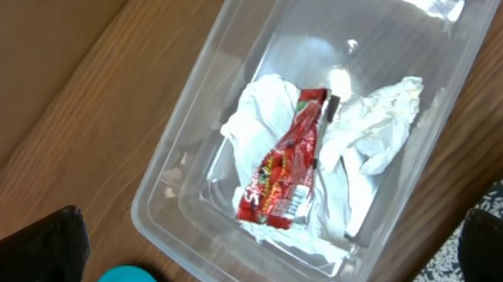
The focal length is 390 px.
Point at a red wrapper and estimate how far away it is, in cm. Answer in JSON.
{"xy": [287, 166], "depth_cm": 34.5}
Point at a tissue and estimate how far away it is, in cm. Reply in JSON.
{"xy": [377, 117], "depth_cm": 34.4}
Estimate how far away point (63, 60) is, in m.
0.460
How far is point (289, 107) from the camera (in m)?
0.385
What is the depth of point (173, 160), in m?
0.338
